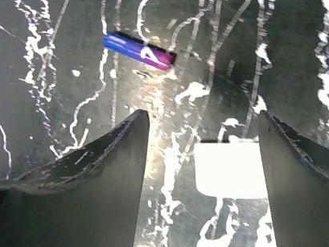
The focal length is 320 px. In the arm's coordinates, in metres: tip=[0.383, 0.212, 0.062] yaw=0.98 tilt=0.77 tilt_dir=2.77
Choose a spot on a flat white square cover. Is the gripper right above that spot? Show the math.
Flat white square cover: pixel (227, 170)
Going straight down, the gripper lands at: (221, 99)
Error right in the picture ≈ 0.004 m
Error up in the picture ≈ -0.045 m
Picture right, in the arm's axes = (cos(yaw), sin(yaw)) = (cos(0.98), sin(0.98)) = (0.557, 0.830)
Picture up, in the arm's axes = (-sin(yaw), cos(yaw)) = (-0.830, 0.557)
Move = error right × picture right + error up × picture up = 0.004 × (0.557, 0.830) + (-0.045) × (-0.830, 0.557) = (0.040, -0.022) m
Target = tip + move = (0.383, 0.212) + (0.040, -0.022) = (0.423, 0.190) m
Distance to move = √(0.040² + (-0.022)²) = 0.046 m
Lined up (within 0.02 m)? 0.046 ≥ 0.02, so no
